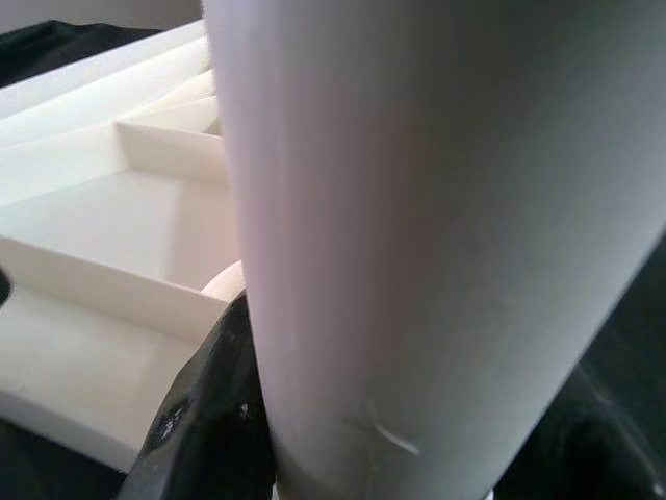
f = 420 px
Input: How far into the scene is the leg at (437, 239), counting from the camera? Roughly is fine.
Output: about 0.05 metres
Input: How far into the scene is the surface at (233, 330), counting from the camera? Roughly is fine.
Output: about 0.07 metres
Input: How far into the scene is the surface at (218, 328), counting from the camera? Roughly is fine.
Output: about 0.07 metres
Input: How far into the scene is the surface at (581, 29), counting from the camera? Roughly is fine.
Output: about 0.04 metres
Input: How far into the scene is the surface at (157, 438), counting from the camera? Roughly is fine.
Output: about 0.06 metres
